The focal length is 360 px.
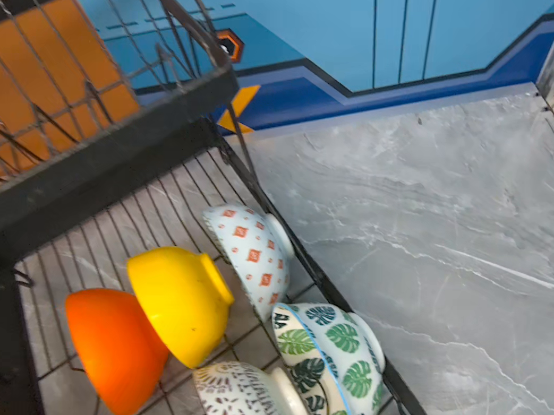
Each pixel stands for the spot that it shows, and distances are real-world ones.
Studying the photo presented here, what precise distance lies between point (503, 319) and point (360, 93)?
0.34 meters

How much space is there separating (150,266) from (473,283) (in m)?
0.32

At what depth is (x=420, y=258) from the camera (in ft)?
1.25

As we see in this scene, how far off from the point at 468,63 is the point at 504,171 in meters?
0.17

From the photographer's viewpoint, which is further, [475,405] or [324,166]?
[324,166]

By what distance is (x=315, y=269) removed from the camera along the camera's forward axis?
329 mm

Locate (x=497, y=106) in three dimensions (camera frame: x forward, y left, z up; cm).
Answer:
(47.4, -30.9, 13.1)

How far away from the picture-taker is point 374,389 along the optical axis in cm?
24.1

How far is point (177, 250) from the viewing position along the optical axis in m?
0.33

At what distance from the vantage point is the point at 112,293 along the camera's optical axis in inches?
12.80

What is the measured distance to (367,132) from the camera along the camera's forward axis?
49.5 cm

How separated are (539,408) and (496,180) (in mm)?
243

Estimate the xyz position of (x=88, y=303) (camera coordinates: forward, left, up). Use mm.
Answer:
(306, 149, -73)

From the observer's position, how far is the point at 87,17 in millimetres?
440

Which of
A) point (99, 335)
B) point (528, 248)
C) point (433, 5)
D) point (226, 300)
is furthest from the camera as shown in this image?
point (433, 5)

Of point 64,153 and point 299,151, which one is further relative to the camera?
point 299,151

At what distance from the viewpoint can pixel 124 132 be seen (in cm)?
19.8

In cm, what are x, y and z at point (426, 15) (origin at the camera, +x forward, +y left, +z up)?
(44.1, -18.7, 22.2)

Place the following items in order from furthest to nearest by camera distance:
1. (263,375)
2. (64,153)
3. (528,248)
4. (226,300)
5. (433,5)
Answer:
(433,5)
(528,248)
(226,300)
(263,375)
(64,153)

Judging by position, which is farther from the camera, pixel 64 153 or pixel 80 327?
pixel 80 327

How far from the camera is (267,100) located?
0.53m

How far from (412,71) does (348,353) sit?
40.6 centimetres

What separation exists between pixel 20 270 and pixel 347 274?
1.323 ft
